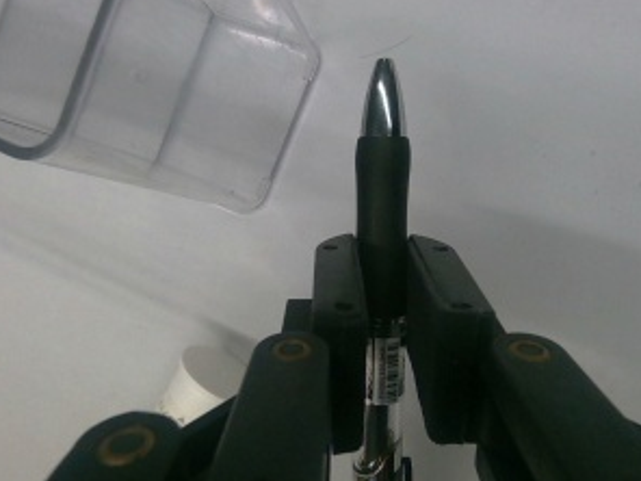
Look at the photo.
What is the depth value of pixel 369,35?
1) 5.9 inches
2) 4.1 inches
1)
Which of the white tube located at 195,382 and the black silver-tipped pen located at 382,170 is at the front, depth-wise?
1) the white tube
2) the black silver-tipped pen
2)
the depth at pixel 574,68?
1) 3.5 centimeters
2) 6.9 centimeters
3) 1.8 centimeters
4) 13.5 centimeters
4)
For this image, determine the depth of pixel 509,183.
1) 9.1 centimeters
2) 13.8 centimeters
2)
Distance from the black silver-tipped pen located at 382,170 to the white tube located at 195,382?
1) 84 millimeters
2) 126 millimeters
1)
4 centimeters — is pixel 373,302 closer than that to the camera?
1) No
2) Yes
1)
